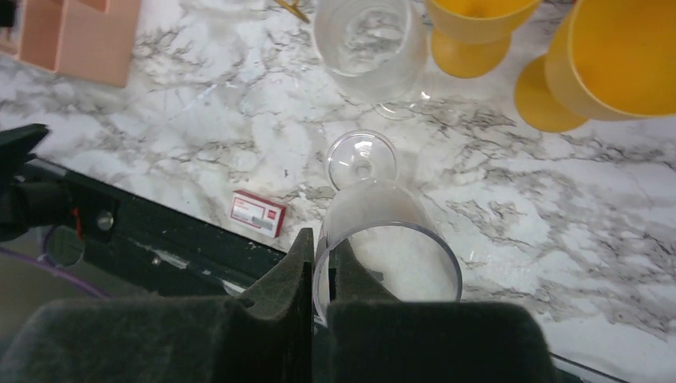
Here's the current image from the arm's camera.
Calculate the distance from the point at (344, 125) to the point at (244, 298). Use mm.
322 mm
Calculate the distance from the point at (277, 80) to the point at (165, 206). Use mm.
231 mm
Calculate the distance from the point at (569, 238) to the point at (257, 249). Use mm.
339 mm
camera to the point at (257, 249) distance pls
Use mm.
431 mm
how far past the point at (244, 298) is the point at (344, 125), depth-wise
Use mm.
305 mm
The point at (277, 80) — depth, in mm?
401 mm
Which is nearer in depth, the point at (199, 179) or the point at (569, 238)?
the point at (569, 238)
